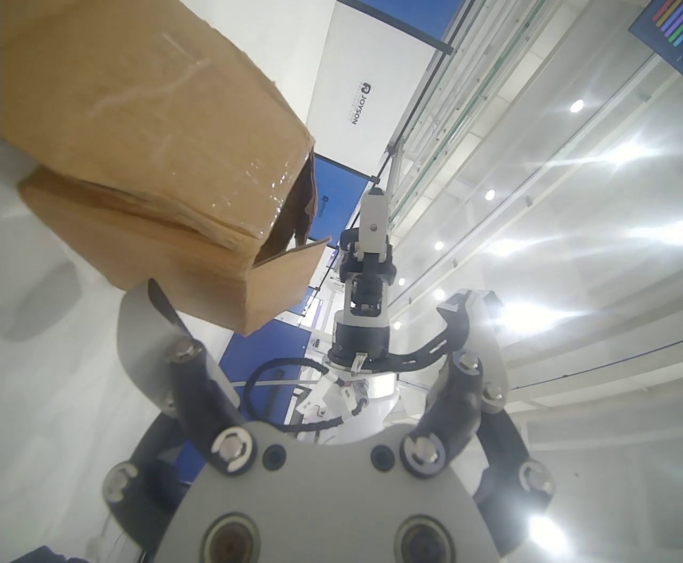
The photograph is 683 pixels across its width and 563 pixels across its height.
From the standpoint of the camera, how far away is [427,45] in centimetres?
216.0

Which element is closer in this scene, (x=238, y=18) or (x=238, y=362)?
(x=238, y=18)

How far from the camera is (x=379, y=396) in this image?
23.0 cm

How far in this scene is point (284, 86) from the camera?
28.7cm

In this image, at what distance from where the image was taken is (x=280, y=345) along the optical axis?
2.264 feet

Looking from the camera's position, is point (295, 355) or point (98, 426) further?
point (295, 355)

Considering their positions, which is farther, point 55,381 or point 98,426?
point 98,426

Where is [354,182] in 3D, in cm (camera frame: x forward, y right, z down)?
(342.0, 29.5, -132.9)

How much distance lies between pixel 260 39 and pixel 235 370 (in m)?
0.594

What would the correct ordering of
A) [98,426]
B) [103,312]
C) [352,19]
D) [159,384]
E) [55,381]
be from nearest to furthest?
[159,384] → [55,381] → [103,312] → [98,426] → [352,19]

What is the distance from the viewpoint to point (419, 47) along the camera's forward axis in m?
2.188

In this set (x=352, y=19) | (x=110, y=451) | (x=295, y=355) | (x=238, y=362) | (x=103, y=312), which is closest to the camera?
(x=103, y=312)

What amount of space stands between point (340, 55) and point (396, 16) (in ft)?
2.000

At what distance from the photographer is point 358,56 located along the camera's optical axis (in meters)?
2.397

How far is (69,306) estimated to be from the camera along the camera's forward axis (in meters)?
0.118

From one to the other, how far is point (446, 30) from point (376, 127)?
1.012m

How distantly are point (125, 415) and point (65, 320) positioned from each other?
0.486ft

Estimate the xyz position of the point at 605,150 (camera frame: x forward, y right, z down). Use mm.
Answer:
(3012, 3569, -1718)

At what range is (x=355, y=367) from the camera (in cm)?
21.6

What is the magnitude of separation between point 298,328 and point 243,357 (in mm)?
181

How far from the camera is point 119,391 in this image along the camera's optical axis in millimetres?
193

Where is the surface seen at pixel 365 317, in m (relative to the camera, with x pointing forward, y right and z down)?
(0.222, 0.029, 0.031)

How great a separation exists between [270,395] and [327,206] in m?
3.537
